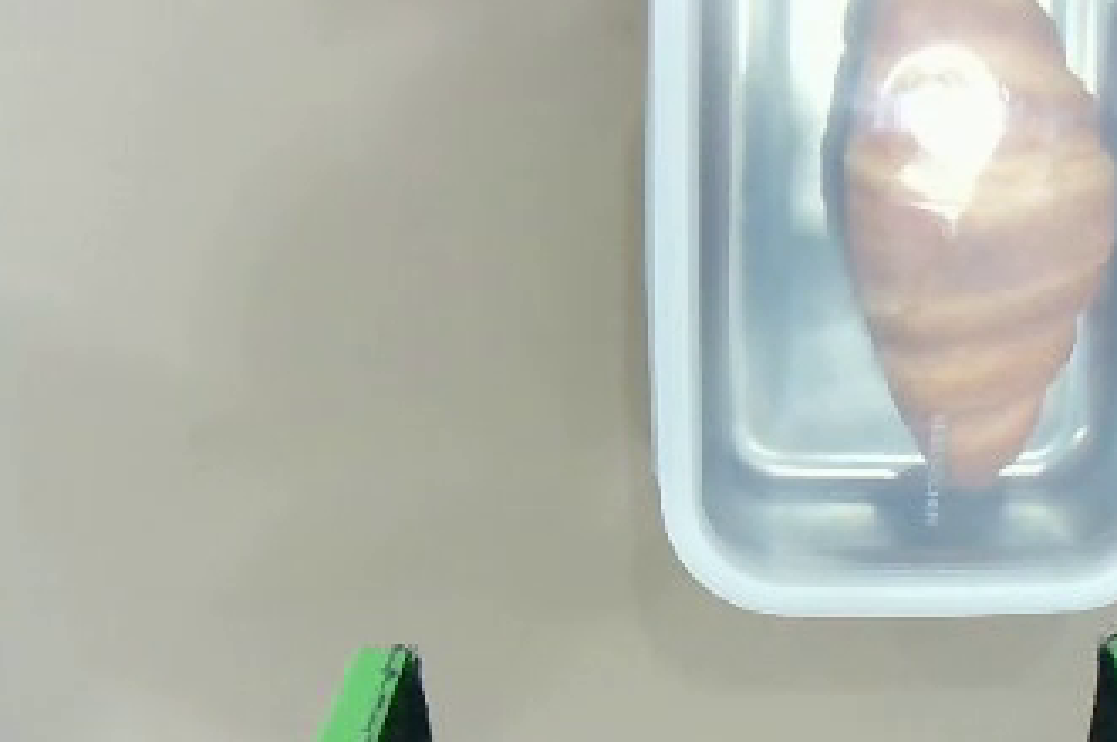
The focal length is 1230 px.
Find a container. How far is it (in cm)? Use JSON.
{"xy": [808, 504], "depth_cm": 35.1}
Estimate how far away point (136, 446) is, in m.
0.35
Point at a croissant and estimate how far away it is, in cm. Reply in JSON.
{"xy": [973, 190], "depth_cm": 28.0}
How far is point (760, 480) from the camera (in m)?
0.35
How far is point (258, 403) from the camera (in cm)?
34.8
